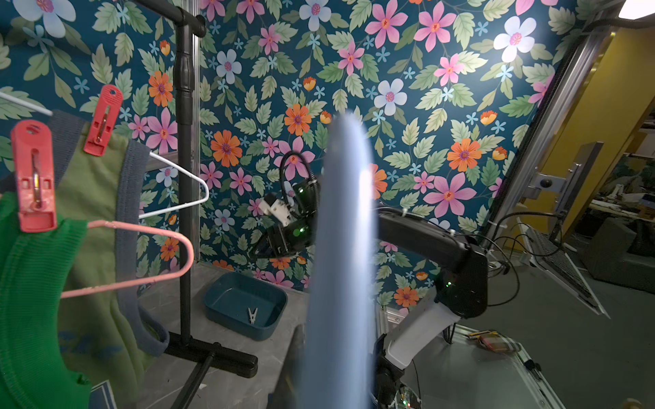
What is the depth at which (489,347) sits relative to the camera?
2.580ft

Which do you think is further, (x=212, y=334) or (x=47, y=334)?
(x=212, y=334)

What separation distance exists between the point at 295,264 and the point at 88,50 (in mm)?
789

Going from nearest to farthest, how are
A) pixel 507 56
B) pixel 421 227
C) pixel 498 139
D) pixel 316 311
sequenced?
1. pixel 316 311
2. pixel 421 227
3. pixel 507 56
4. pixel 498 139

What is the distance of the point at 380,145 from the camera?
2.307 ft

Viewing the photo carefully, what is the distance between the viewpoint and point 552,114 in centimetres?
56.8

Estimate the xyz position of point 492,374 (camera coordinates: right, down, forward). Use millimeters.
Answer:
(560, 504, 725)

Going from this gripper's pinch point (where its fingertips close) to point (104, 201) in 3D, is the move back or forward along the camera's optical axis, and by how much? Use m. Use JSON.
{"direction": "forward", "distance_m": 0.110}

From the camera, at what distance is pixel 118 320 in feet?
0.80

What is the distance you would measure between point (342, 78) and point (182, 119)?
45.5cm

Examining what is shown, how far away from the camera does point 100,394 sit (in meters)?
0.27

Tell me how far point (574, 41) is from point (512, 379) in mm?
900

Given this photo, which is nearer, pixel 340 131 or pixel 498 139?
pixel 340 131

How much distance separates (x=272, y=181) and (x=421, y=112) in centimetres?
51.8

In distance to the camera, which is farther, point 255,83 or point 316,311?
point 255,83

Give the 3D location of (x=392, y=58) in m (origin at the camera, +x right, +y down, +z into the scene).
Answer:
(0.205, -0.376, 0.619)

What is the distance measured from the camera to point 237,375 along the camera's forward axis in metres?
0.07

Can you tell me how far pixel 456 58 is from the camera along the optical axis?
58.9 cm

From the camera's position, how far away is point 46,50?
409 millimetres

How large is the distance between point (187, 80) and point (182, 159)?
0.12 meters

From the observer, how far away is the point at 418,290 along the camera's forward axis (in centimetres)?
85.5

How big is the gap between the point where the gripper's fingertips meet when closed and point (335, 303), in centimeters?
4.2

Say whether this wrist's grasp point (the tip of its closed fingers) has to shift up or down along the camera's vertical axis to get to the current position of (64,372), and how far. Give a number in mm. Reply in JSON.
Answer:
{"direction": "down", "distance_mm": 71}

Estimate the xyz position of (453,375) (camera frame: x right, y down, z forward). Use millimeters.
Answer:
(420, 487, 697)

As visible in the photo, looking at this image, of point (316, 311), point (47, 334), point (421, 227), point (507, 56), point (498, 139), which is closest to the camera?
point (316, 311)

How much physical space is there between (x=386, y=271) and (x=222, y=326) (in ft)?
1.90

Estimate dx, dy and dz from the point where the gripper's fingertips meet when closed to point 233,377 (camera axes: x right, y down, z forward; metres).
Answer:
(-0.024, -0.003, -0.029)
